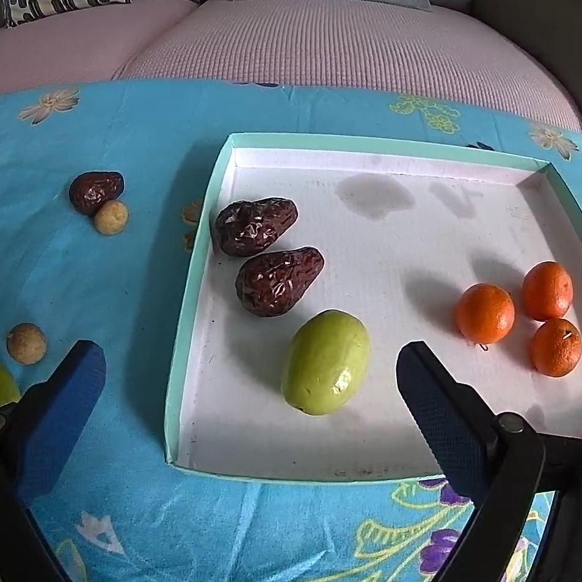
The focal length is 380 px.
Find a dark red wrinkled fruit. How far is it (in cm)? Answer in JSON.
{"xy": [272, 282], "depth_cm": 18.4}
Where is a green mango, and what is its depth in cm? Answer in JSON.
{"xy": [326, 364], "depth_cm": 15.1}
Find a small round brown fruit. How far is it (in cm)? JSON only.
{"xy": [24, 342], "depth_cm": 18.1}
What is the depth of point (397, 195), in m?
0.26
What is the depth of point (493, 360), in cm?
17.4
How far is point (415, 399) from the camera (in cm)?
9.3
